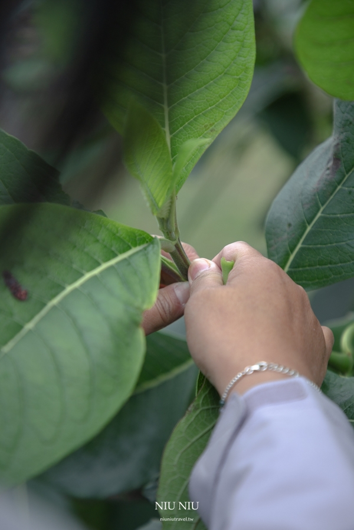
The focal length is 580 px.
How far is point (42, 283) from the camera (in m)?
0.375
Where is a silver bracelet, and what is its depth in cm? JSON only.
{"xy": [262, 368], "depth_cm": 36.5}
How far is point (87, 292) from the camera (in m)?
0.375
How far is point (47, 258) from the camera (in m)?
0.385
